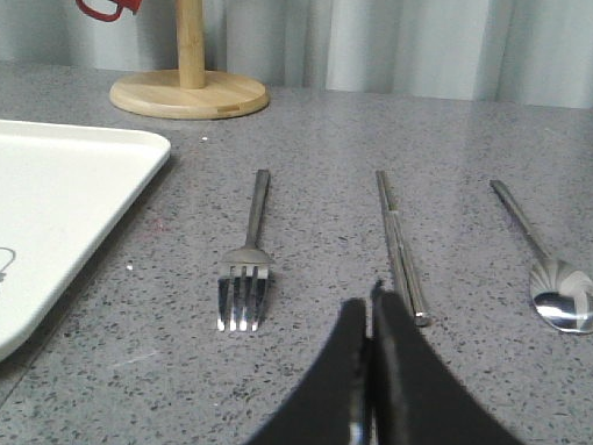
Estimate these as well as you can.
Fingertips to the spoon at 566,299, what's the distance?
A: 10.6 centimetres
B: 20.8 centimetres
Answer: B
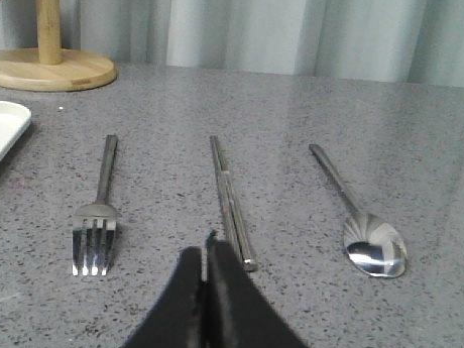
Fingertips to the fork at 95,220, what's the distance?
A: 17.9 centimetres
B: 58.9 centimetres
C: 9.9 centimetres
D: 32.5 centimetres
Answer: A
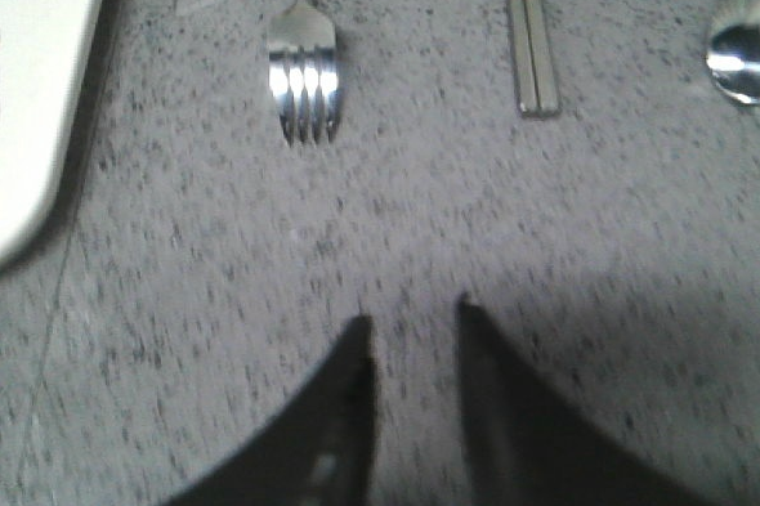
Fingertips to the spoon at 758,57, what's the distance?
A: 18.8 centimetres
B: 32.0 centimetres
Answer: A
